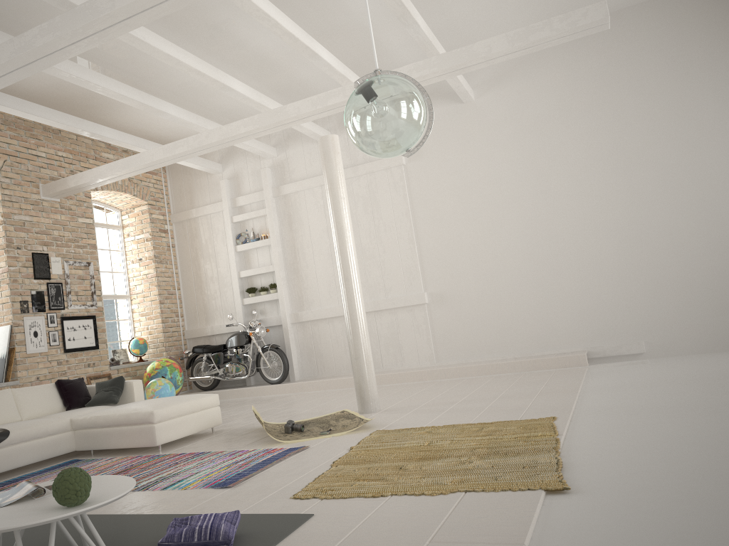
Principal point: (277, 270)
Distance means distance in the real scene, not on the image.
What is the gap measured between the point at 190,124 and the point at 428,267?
4.23 metres

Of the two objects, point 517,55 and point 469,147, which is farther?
point 469,147

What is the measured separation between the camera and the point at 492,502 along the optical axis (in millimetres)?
3066

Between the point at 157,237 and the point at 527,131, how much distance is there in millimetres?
6526

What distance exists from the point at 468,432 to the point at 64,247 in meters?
6.91

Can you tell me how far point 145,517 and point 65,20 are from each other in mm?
3713

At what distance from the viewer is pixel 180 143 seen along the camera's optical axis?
8.28 metres

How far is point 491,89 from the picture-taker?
31.4 feet

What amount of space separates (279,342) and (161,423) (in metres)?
5.11

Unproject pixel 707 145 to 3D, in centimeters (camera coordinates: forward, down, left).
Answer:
(827, -162, -561)

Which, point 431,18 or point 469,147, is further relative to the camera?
point 469,147

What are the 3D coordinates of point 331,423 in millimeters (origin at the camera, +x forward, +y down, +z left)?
(6355, 1540, -544)

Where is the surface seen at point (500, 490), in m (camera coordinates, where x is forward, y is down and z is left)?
(3.24, 1.13, -1.14)

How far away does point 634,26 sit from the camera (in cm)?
870

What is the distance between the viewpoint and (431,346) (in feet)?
32.3

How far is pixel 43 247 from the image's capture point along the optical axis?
9.31 m

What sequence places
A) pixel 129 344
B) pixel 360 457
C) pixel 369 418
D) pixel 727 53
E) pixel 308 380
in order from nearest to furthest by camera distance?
pixel 360 457 < pixel 369 418 < pixel 727 53 < pixel 308 380 < pixel 129 344

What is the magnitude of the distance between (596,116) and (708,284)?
2.68m

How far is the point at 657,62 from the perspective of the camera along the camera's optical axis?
28.1 ft

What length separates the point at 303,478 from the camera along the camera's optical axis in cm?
414

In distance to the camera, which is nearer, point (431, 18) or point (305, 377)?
point (431, 18)

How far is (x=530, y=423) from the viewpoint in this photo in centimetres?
494

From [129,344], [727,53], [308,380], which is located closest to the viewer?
[727,53]
